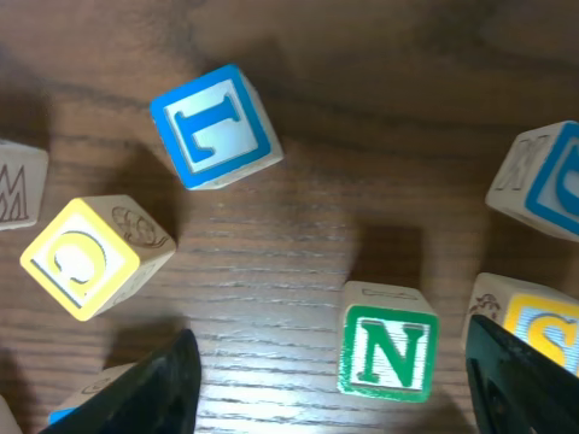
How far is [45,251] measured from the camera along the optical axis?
0.426 ft

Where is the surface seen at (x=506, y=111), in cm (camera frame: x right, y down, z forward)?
(8.1, -4.0, 13.9)

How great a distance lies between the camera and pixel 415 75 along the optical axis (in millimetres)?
142

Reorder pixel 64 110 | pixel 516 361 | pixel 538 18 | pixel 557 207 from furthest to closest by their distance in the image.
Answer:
1. pixel 64 110
2. pixel 538 18
3. pixel 557 207
4. pixel 516 361

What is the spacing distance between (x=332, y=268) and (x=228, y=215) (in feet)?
0.15

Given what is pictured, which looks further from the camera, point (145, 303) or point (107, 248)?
point (145, 303)

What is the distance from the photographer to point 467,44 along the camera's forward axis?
0.457ft

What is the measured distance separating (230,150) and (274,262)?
0.05 meters

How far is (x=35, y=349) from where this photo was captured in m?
0.17

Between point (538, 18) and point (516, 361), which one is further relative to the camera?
point (538, 18)

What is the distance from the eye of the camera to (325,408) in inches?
6.13

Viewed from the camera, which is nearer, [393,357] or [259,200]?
[393,357]

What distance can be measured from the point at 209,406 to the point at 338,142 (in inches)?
4.61

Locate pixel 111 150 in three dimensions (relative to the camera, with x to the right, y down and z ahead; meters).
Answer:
(-0.068, -0.026, 0.157)

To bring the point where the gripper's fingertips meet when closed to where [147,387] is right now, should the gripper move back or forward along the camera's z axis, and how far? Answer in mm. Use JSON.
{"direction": "back", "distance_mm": 23}

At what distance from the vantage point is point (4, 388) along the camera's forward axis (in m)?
0.17

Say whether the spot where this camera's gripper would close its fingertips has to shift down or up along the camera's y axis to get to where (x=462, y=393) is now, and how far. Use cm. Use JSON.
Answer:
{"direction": "down", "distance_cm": 3.5}

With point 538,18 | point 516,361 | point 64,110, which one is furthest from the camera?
point 64,110

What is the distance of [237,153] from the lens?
121 millimetres

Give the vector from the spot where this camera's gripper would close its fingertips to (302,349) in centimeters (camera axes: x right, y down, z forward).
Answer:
(-0.2, 1.8, 6.0)

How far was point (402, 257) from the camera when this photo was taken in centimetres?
14.8

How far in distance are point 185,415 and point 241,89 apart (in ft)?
0.29

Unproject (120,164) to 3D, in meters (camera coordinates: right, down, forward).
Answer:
(-0.065, -0.020, 0.157)

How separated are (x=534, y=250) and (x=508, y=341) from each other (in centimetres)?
8.5

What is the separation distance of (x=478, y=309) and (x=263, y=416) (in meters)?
0.09

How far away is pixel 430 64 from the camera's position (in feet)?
0.46

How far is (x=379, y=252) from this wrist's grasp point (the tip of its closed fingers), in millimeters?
64
